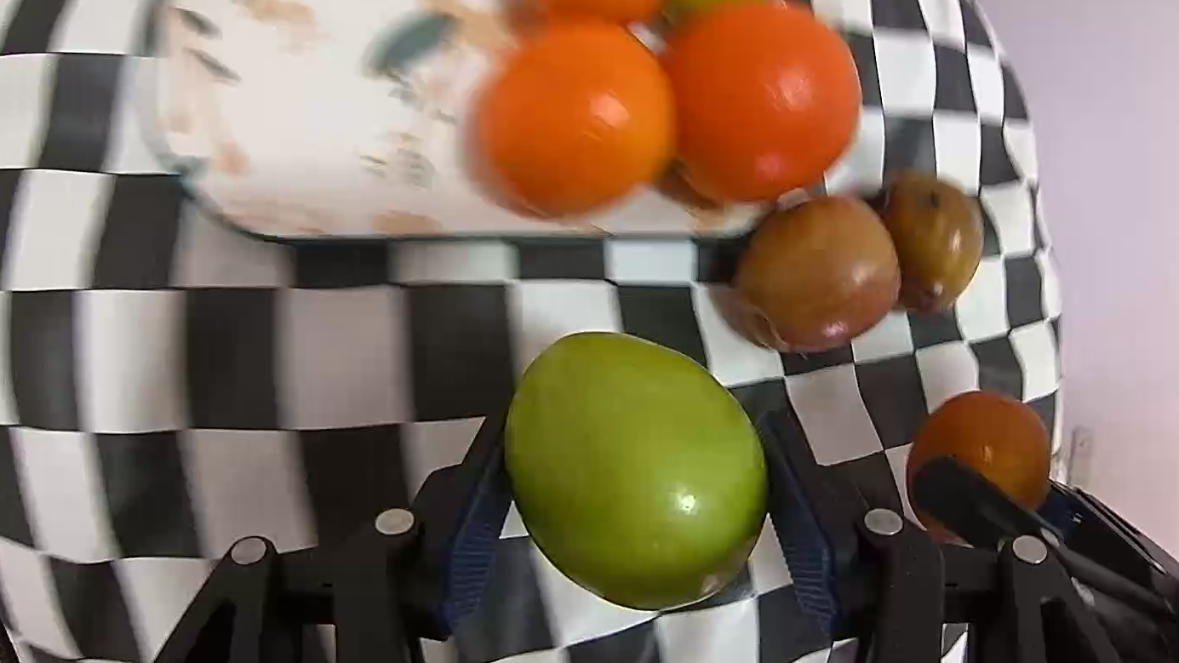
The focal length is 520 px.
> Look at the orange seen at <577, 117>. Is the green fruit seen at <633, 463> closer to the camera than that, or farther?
closer
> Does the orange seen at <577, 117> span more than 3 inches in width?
Nope.
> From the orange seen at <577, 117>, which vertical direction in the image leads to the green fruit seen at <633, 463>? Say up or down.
down
